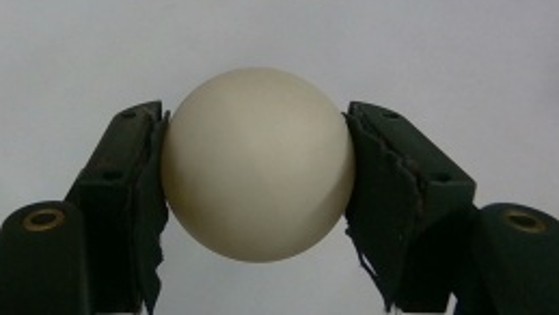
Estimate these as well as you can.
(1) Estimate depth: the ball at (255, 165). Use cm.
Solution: 7.5
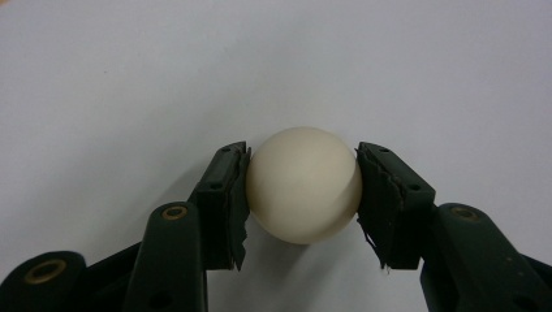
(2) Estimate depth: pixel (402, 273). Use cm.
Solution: 11.7
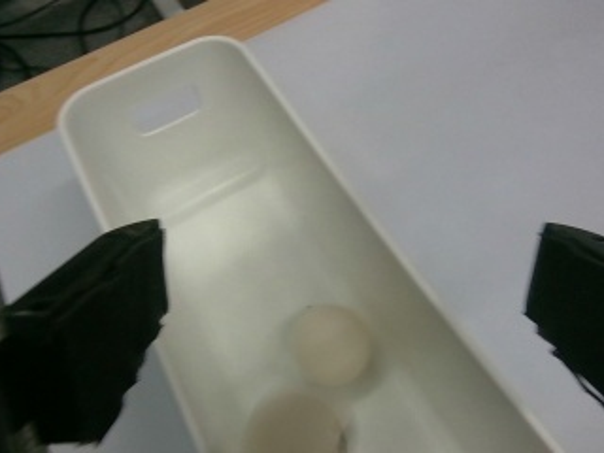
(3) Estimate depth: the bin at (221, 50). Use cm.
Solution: 21.8
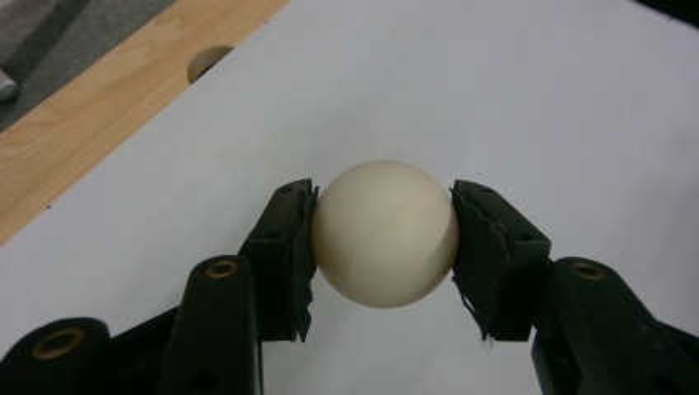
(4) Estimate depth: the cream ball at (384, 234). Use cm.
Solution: 7.4
